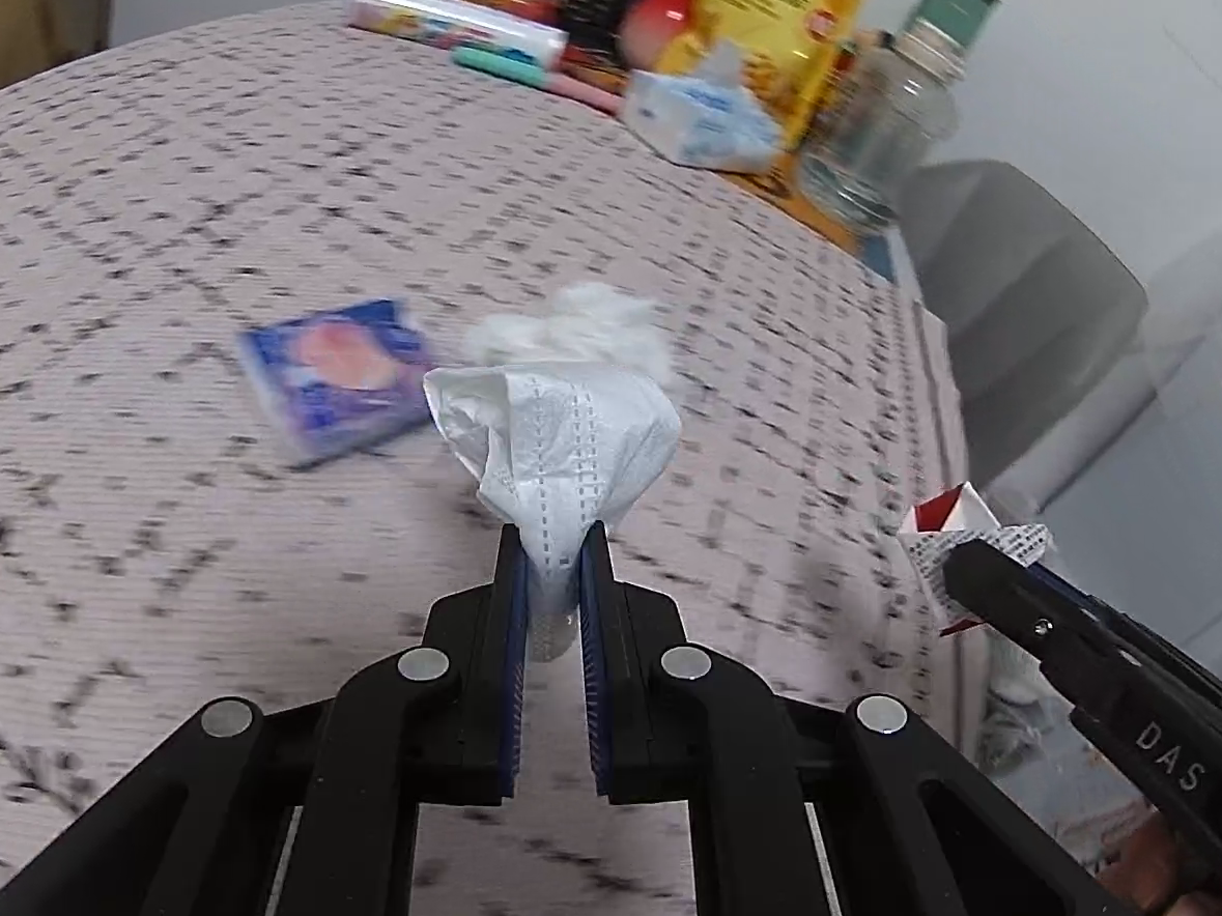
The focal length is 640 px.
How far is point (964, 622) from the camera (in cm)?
15.2
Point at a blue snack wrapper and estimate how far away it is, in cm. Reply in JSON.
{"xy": [337, 375], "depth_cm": 20.3}
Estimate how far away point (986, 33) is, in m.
0.688
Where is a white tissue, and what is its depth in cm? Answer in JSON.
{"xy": [561, 445], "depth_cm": 12.6}
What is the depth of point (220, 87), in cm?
36.4
